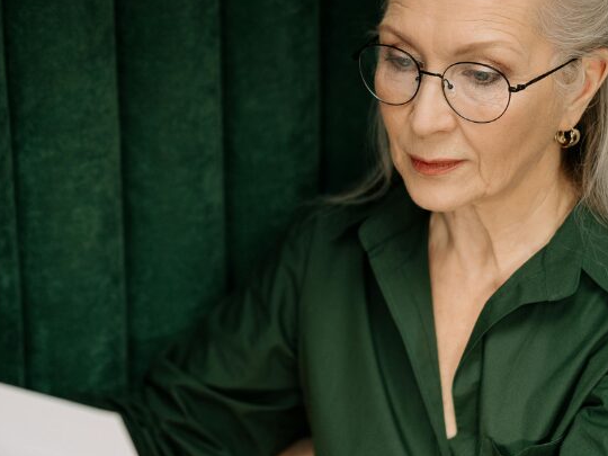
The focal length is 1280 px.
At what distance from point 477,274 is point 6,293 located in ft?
1.87

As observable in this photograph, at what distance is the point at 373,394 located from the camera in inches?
58.5

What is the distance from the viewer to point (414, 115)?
133 centimetres

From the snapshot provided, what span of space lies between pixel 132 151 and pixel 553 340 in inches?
22.9

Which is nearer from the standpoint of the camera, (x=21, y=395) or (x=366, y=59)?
(x=21, y=395)

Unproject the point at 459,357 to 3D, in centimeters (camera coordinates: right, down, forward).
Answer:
(18, 15, 147)

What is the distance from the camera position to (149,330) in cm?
170

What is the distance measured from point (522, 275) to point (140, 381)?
0.58 m

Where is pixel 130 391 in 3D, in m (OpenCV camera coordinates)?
(-0.23, 0.22, 1.71)

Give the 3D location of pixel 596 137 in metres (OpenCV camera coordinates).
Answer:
(0.33, -0.10, 1.47)

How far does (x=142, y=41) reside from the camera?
1579 millimetres

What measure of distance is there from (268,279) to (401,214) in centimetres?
19

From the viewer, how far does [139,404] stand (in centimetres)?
159

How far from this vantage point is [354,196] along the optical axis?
1.63 meters

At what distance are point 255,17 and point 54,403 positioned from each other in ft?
2.80

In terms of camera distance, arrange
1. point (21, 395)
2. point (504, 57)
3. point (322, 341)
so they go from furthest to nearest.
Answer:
point (322, 341) → point (504, 57) → point (21, 395)

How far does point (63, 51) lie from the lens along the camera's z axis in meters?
1.50

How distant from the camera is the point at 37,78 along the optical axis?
4.93 feet

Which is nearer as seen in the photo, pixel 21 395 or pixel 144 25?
pixel 21 395

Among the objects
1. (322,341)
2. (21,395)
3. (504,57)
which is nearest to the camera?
(21,395)

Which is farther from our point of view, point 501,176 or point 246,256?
point 246,256

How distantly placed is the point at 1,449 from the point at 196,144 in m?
0.68

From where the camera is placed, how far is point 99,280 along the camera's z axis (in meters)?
1.62
